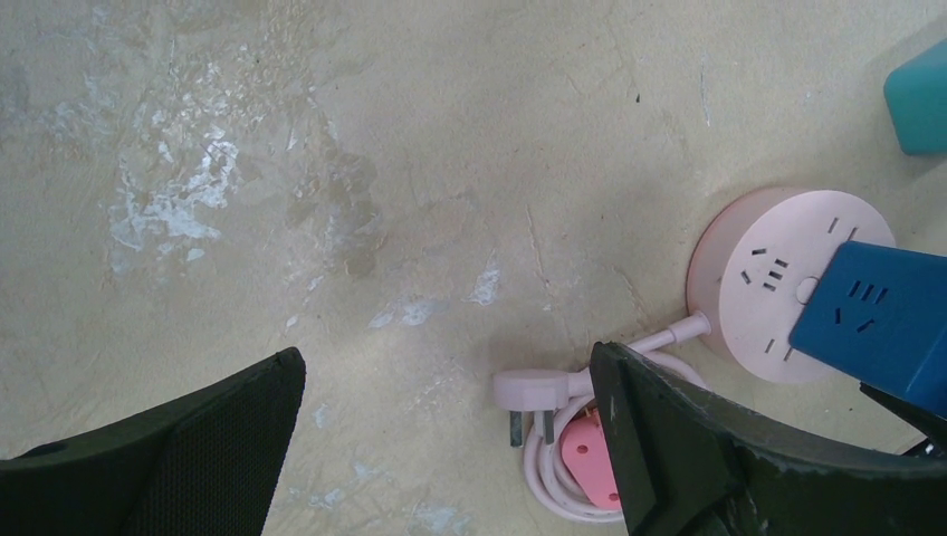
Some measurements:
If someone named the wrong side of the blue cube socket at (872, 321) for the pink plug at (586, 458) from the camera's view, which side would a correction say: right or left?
left

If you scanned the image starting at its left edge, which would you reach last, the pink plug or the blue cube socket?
the blue cube socket

